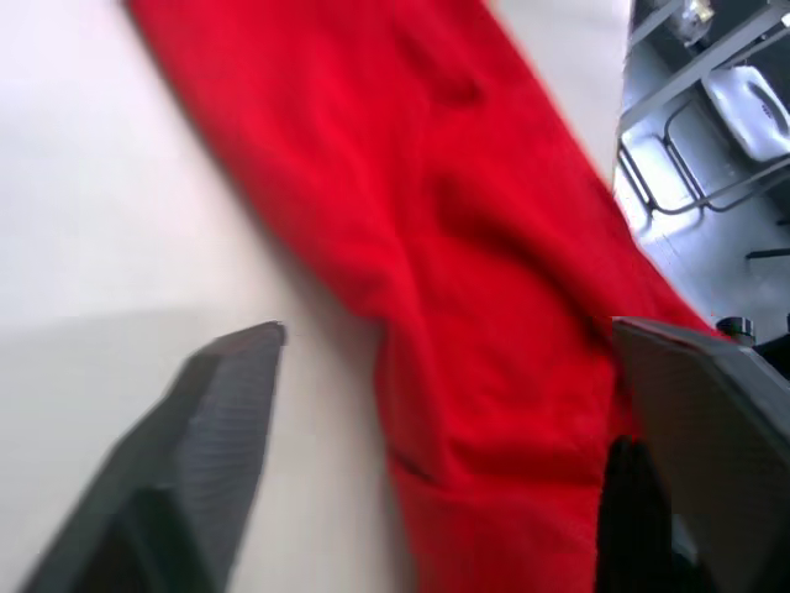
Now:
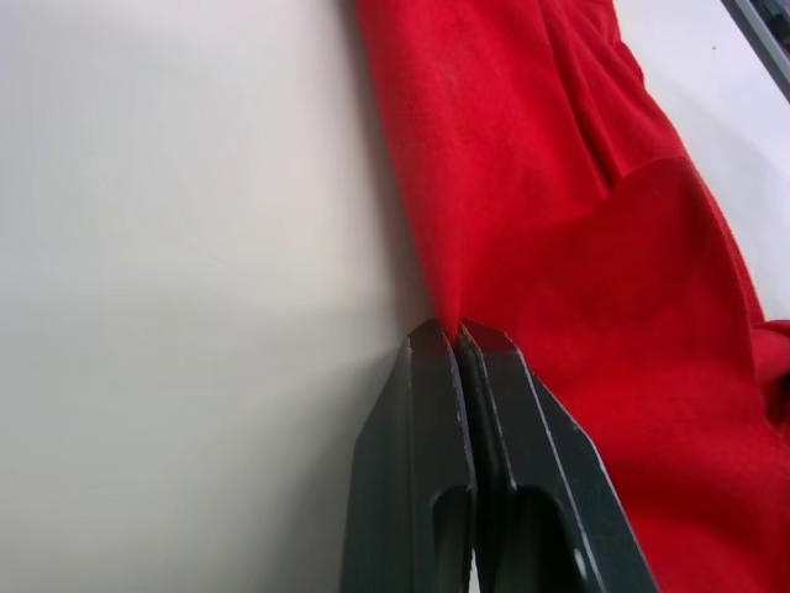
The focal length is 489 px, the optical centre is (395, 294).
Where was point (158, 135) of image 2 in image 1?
out of view
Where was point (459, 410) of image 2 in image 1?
on the gripper
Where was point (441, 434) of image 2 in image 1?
on the gripper
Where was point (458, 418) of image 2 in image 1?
on the gripper
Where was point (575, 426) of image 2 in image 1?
on the gripper
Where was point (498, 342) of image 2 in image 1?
on the gripper
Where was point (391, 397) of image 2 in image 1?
on the gripper
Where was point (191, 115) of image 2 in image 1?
out of view
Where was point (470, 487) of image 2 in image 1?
on the gripper
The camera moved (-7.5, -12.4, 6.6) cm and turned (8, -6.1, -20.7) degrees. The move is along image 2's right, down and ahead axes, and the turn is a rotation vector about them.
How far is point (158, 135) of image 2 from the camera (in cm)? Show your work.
Match in image 1: out of view, so can't triangulate
Estimated depth ≈ 8.8 cm
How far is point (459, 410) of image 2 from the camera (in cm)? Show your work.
Match in image 1: it moves with the camera, so can't triangulate
Estimated depth ≈ 6.5 cm
